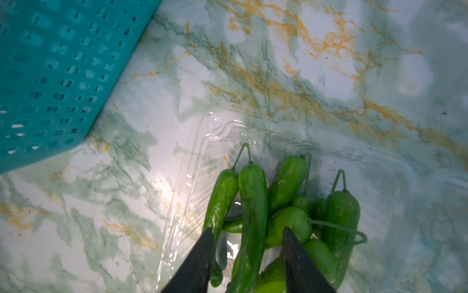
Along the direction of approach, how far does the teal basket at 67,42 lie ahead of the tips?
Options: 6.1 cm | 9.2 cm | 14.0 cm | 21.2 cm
6.1 cm
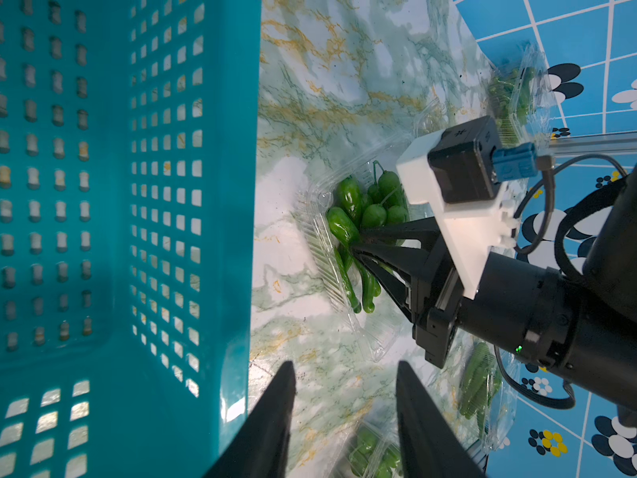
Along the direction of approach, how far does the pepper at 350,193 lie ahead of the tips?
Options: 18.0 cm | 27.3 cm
18.0 cm
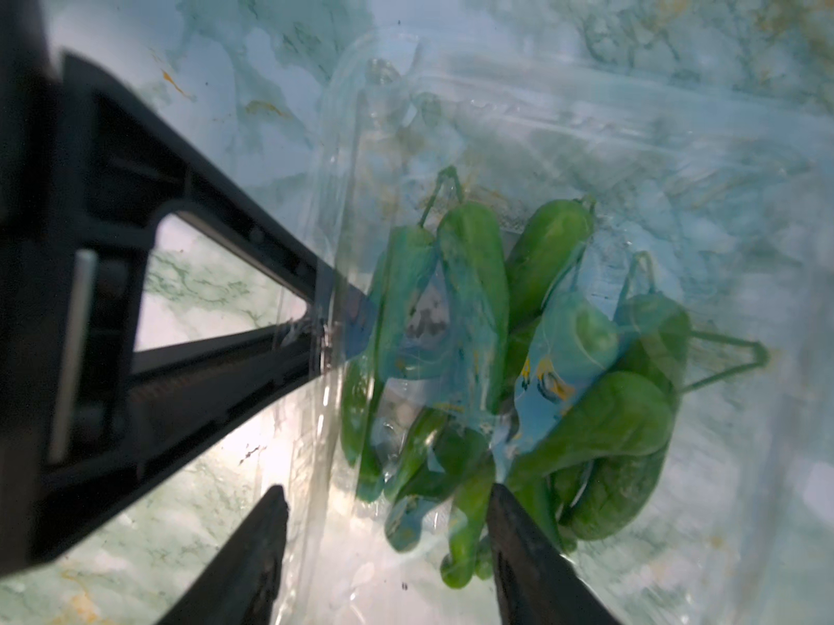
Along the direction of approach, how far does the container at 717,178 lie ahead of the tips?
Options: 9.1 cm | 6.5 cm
9.1 cm
